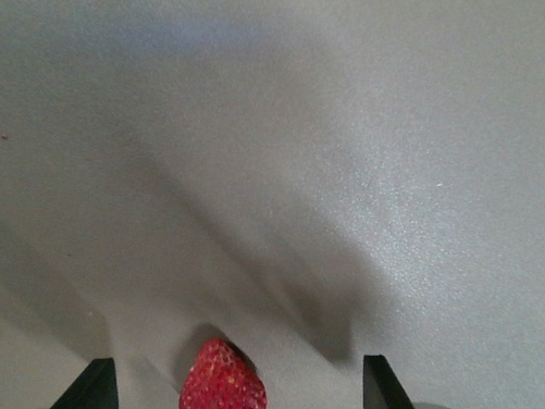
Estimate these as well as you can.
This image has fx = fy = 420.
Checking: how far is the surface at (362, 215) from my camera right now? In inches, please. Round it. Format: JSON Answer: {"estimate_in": 6}
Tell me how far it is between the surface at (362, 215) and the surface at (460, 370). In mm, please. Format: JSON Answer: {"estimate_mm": 73}
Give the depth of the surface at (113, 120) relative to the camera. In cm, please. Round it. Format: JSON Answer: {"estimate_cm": 14}
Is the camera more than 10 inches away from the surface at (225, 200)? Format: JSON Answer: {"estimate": false}
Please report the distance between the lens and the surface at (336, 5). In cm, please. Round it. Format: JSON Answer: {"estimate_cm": 14}
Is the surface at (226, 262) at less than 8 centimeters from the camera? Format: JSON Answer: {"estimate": false}
